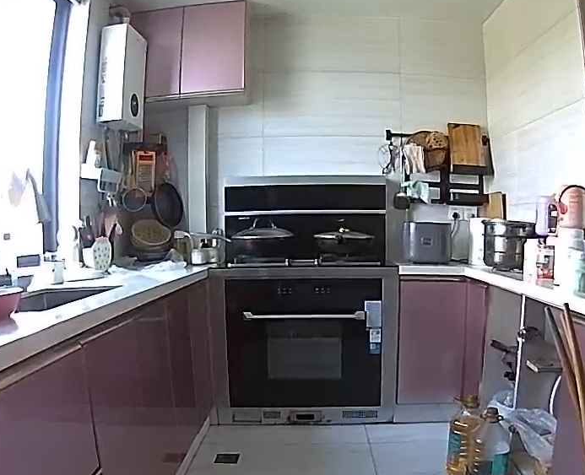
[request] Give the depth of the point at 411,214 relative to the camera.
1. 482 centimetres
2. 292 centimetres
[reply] 2
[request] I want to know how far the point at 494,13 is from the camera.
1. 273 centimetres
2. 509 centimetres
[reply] 1
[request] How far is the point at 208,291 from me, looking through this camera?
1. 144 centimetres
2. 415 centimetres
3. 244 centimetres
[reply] 3
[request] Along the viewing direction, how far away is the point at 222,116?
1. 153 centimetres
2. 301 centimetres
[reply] 2
